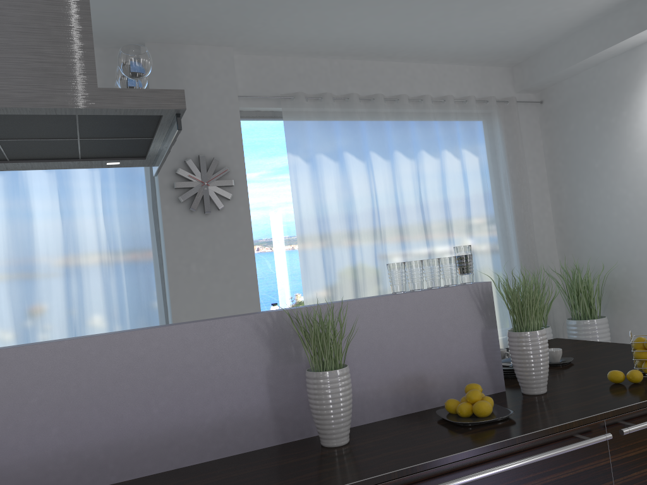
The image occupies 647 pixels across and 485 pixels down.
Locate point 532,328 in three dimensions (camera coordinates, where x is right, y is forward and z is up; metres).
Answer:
(0.81, 2.17, -0.33)

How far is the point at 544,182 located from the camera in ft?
21.1

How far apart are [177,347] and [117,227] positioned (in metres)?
3.08

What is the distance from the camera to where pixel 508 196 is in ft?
20.0

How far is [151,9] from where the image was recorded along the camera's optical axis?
4.17 meters

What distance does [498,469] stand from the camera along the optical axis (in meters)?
1.60

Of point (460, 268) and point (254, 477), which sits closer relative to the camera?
point (254, 477)

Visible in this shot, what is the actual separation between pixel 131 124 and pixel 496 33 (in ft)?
14.3

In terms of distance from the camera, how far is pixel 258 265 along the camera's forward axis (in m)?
5.18

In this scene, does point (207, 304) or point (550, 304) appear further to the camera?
point (550, 304)

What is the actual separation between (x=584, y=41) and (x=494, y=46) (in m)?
0.84

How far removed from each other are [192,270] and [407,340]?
2917 millimetres

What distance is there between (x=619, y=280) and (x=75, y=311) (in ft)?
16.8

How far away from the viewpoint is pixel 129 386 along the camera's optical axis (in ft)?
5.68

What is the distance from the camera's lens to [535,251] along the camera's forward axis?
6.16 metres

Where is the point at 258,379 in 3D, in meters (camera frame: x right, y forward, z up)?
(-0.22, 1.89, -0.46)

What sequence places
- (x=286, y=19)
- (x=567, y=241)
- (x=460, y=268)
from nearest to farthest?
(x=460, y=268)
(x=286, y=19)
(x=567, y=241)

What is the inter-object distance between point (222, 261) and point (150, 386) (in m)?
3.05

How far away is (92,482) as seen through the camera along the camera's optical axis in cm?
167

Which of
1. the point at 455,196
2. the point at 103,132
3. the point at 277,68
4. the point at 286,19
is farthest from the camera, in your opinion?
the point at 455,196

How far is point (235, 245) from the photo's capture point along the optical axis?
15.9 ft

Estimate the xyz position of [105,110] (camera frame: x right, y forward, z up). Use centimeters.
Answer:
(-72, 186, 44)

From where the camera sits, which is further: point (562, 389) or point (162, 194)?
point (162, 194)
